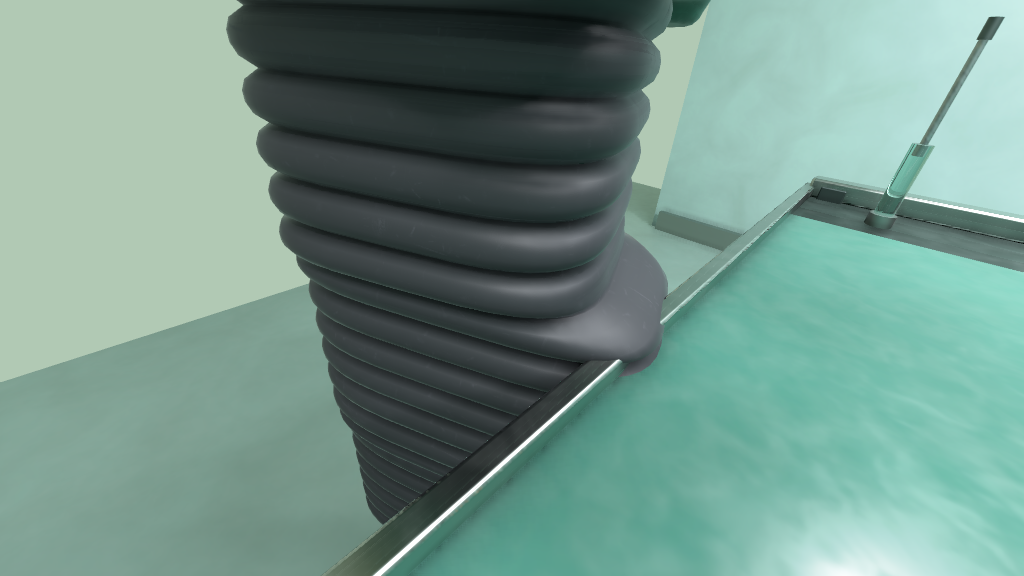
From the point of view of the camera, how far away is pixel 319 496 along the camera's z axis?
3.619ft

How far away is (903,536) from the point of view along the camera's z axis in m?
0.25

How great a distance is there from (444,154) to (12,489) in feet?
5.47

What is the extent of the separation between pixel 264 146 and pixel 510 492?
0.35 metres

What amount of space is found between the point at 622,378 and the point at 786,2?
9.242 ft

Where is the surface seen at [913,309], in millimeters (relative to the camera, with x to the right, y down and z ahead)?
(519, 28, 504)

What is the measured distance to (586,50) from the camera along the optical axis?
0.761 ft

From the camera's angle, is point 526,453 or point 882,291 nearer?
point 526,453

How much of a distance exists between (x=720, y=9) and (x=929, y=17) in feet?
3.18

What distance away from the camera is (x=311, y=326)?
1757 mm

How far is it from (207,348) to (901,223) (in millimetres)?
2235

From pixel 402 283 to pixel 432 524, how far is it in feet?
0.63

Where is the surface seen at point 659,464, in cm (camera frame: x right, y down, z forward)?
(10.8, 12.9, 28.6)

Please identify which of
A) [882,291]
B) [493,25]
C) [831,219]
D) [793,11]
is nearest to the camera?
[493,25]

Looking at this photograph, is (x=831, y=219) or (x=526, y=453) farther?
(x=831, y=219)

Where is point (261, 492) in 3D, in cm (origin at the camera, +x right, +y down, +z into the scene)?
(-70.8, 57.8, 110.3)

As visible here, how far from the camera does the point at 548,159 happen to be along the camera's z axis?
26.6 cm

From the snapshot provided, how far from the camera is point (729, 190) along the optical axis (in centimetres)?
265.7

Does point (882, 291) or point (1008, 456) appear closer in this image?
point (1008, 456)

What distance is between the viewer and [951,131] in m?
1.90

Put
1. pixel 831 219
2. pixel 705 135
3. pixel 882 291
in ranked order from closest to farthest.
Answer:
pixel 882 291 → pixel 831 219 → pixel 705 135

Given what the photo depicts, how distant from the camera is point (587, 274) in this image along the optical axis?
13.51 inches

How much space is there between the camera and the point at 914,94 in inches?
76.48
